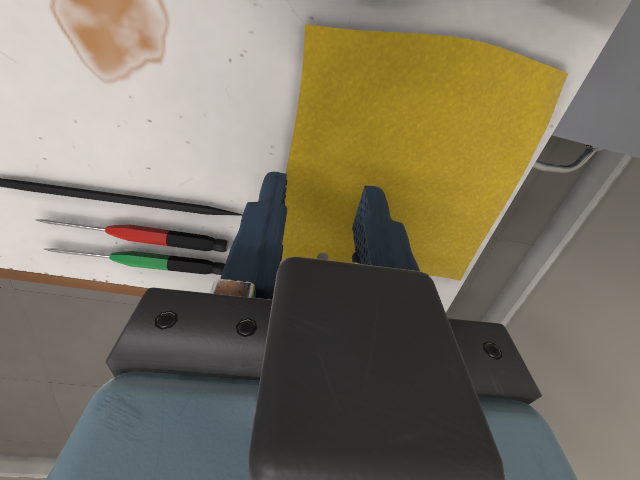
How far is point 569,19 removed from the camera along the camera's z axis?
6.11 inches

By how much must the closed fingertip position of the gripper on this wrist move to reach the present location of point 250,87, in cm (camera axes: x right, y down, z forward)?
(-4.0, -6.5, 0.8)

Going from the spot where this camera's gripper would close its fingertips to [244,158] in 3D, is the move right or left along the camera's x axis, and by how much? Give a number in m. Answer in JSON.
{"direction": "left", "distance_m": 0.049}

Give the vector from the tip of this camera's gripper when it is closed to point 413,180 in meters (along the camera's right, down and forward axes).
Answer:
(0.061, -0.019, 0.036)

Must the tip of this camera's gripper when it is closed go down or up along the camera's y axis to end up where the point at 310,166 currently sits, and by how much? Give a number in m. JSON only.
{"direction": "up", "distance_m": 0.026}

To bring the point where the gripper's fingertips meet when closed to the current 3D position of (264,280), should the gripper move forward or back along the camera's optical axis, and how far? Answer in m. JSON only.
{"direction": "back", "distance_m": 0.065}

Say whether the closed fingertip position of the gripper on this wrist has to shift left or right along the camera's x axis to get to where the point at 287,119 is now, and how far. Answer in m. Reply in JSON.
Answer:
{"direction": "left", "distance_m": 0.020}

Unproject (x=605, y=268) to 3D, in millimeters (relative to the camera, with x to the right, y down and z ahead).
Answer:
(883, 88, 906)

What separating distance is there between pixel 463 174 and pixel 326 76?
0.107 m

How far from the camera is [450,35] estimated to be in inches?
6.16

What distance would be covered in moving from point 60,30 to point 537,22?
247 millimetres

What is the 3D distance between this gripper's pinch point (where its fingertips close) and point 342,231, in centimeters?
5.5

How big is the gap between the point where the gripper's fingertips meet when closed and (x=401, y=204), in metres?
0.071

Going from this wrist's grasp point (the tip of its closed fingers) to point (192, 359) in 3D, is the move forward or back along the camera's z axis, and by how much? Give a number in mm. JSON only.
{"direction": "back", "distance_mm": 97}

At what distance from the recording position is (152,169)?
18.5 cm

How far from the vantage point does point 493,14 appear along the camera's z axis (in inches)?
6.01

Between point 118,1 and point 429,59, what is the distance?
0.521 feet

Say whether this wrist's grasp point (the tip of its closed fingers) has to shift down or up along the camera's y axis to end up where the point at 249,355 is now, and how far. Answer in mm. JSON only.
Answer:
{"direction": "down", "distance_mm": 45}

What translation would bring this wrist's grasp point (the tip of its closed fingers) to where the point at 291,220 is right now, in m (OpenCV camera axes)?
(-0.021, 0.007, 0.044)

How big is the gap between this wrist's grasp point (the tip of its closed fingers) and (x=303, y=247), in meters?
0.065
